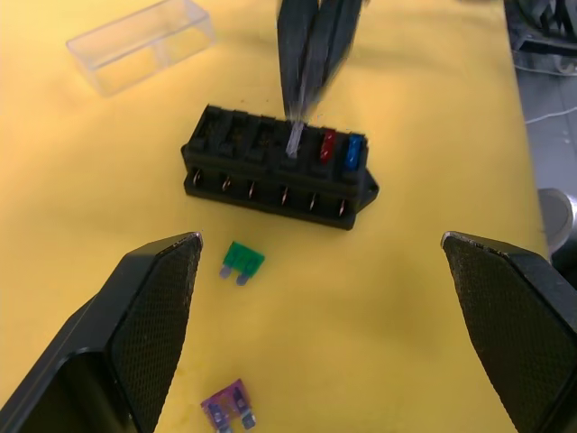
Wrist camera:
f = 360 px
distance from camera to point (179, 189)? roughly 20.2cm
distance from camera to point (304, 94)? roughly 15.1cm
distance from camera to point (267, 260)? roughly 17.9cm
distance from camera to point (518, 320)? roughly 6.8cm
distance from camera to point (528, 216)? roughly 19.6cm
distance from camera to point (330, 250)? roughly 18.3cm
